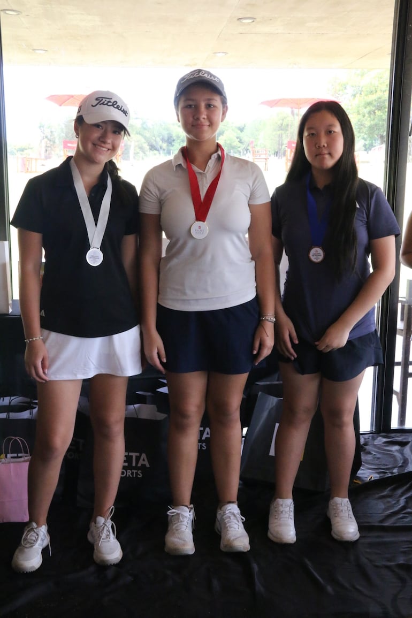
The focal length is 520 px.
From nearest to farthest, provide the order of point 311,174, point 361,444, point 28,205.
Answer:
point 28,205, point 311,174, point 361,444

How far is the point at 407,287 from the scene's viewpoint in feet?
9.40

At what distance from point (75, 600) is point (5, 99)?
222 cm

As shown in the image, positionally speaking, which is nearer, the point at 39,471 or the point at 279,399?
the point at 39,471

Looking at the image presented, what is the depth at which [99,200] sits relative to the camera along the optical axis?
5.54 ft

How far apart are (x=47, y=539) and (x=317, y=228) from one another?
146 cm

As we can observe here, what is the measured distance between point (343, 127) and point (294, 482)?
4.89ft

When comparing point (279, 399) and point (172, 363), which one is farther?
point (279, 399)

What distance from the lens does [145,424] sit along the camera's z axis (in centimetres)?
221

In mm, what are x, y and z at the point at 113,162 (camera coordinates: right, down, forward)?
(-321, -505, 1797)

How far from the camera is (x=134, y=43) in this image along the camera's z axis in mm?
2607

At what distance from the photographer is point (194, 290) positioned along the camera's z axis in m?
1.73

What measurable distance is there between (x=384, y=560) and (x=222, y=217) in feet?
4.46

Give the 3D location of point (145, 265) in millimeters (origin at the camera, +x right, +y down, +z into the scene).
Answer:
(-209, -151, 1807)

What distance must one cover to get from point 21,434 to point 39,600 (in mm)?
719

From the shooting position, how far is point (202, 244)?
171 cm

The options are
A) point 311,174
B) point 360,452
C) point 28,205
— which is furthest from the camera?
point 360,452

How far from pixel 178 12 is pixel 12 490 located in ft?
7.63

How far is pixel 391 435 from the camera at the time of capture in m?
2.99

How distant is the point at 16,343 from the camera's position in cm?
248

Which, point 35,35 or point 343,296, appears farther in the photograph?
point 35,35

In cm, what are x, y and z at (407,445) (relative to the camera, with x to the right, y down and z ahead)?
(111, 75, 286)

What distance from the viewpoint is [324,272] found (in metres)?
1.84
